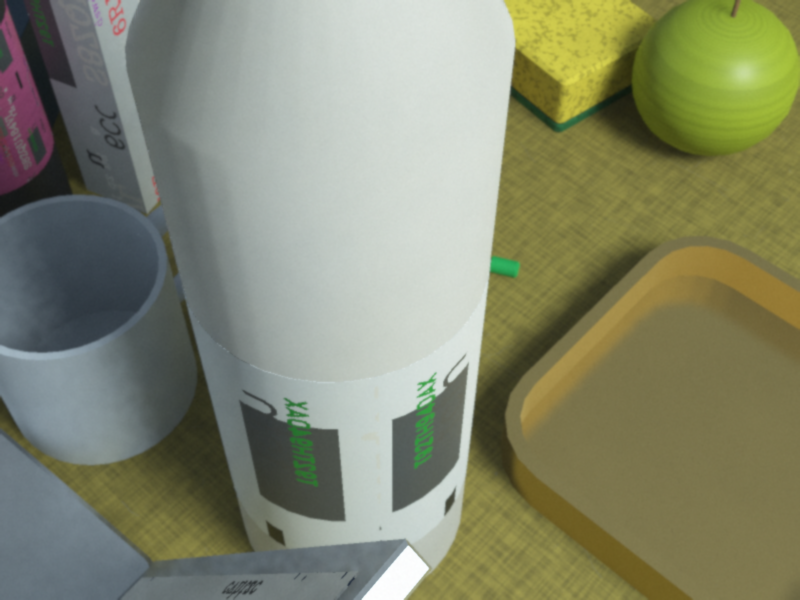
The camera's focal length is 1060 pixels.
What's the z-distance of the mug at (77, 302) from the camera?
About 46.6 centimetres.

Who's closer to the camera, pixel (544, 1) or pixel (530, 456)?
I'd say pixel (530, 456).

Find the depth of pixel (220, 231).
I'd say 23.7 centimetres.

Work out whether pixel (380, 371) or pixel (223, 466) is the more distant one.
Pixel (223, 466) is deeper.

